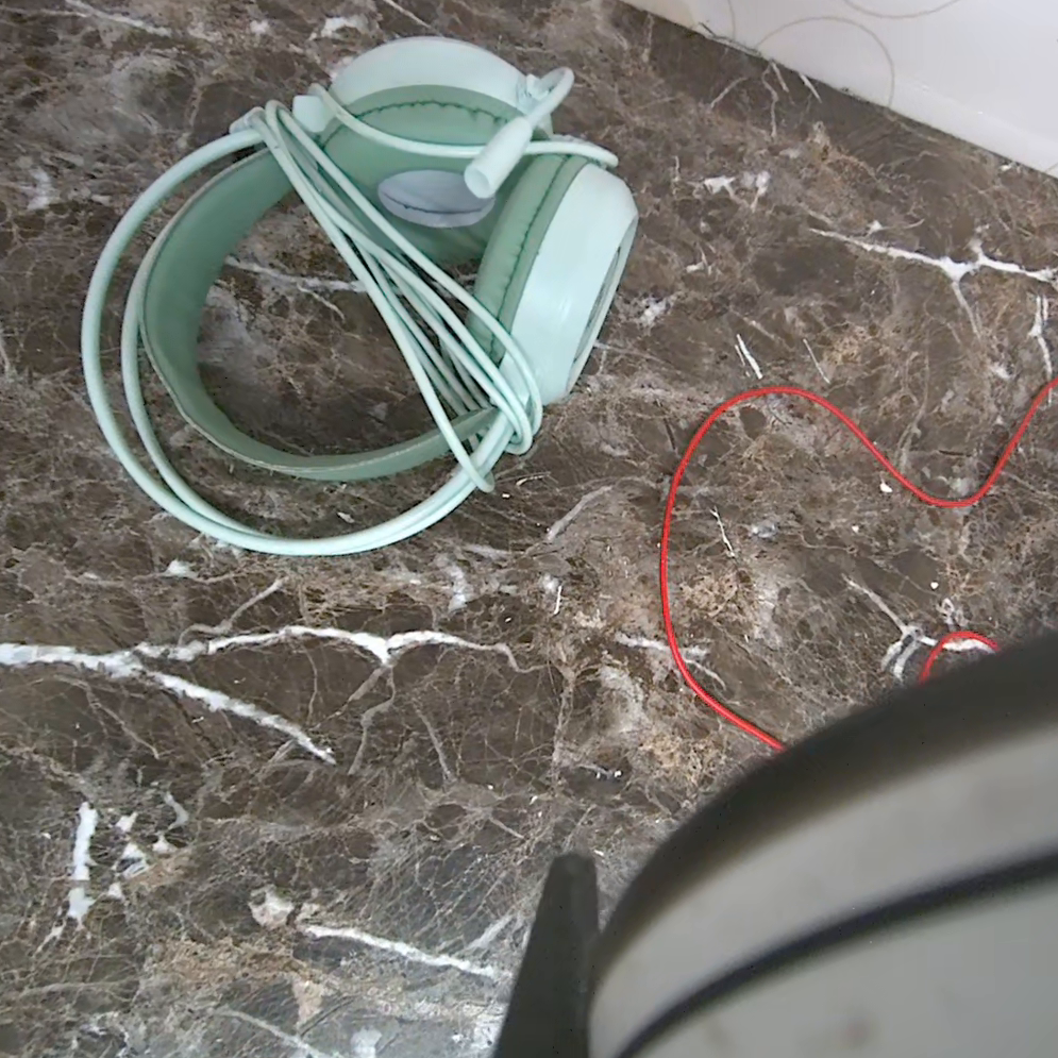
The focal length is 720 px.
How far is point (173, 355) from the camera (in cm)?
28.2
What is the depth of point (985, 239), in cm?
46.3
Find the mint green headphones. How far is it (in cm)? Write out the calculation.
Pixel: (425, 163)
Opposite edges: (258, 109), (468, 495)
Apparent span = √((468 - 258)² + (495 - 109)²) = 439 px
Actual span ≈ 16.7 cm
Depth = focal length × actual span / apparent span = 720 × 16.7 / 439 = 27.4 cm
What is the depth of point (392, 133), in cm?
27.0
